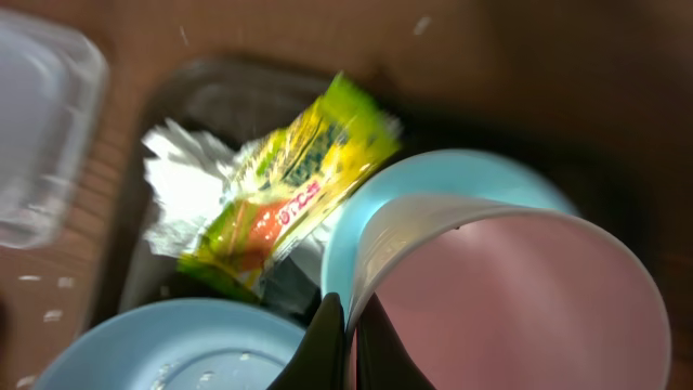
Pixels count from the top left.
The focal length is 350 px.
### Point (x=235, y=277) is how far from the camera? Don't use digits.
Twenty centimetres

### Estimate the distance between the camera and point (x=151, y=34). Don't use digits.
Twenty-three centimetres

### Which one is less deep in the scene, point (x=157, y=243) or point (x=369, y=139)?
Point (x=369, y=139)

### How far do you reckon point (x=235, y=277) is from point (x=420, y=28)? Don't use digits.
Nineteen centimetres

### how far is it point (x=298, y=216) to point (x=369, y=139)
Don't use digits.
Six centimetres

### I need to know if point (x=420, y=28) is closer than 35 centimetres to the camera.
Yes

### What distance separates point (x=234, y=91) from the camera? Don't use digits.
Twenty-two centimetres

